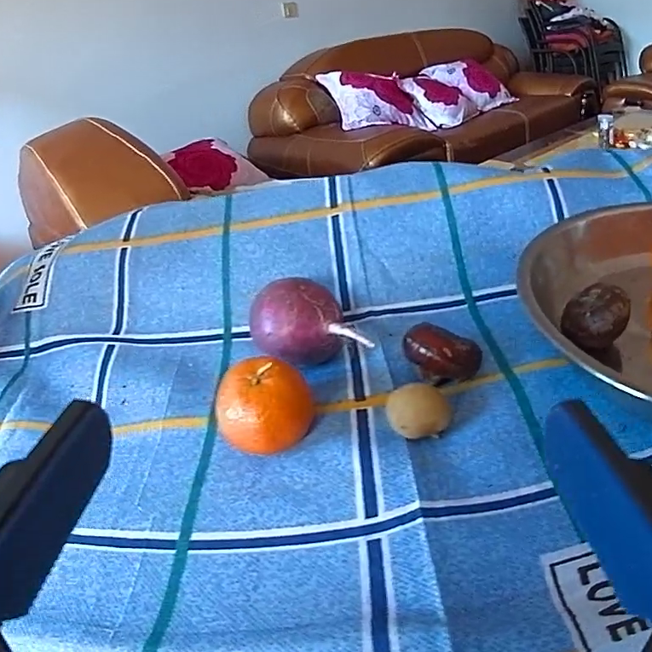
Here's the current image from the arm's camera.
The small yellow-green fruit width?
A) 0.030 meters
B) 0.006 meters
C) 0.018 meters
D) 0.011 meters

A

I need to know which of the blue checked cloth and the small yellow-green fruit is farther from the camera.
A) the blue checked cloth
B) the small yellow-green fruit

B

